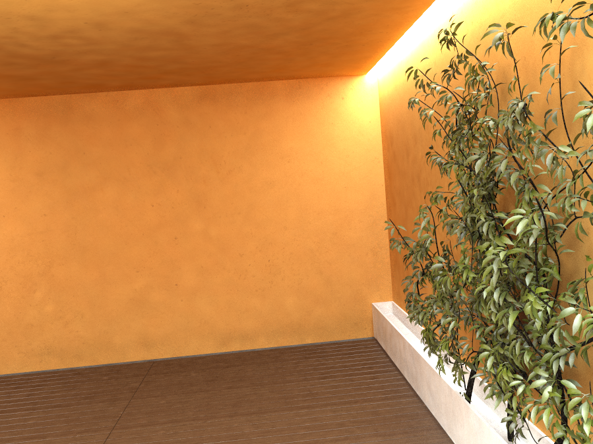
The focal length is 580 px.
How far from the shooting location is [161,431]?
14.9 feet

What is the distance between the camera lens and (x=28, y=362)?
656cm

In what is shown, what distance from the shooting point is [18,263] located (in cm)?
648

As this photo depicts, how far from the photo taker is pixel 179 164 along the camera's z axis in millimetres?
6522

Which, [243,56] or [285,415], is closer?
[285,415]

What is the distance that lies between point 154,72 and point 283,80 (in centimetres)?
152

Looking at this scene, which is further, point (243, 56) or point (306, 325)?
point (306, 325)

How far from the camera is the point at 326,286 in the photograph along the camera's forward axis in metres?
6.70

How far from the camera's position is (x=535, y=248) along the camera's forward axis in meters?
2.39

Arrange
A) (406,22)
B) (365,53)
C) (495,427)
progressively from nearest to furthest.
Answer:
(495,427) → (406,22) → (365,53)

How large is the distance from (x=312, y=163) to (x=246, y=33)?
7.79 ft

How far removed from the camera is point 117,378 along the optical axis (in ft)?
19.7

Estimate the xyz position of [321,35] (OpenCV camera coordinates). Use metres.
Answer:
(0.20, -1.48, 4.68)

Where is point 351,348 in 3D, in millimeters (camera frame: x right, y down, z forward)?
(596, 1382, 6327)

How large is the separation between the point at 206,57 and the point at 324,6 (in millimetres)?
1568

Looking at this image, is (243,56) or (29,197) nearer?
(243,56)

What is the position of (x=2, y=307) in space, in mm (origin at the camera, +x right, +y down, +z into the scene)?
(-3229, 941, 6506)

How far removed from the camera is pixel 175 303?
6614mm

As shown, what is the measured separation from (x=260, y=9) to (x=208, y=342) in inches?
158

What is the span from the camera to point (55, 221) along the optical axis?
648cm

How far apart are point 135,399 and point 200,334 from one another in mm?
1416

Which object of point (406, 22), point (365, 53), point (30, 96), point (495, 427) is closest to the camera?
point (495, 427)

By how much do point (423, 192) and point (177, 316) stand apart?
126 inches
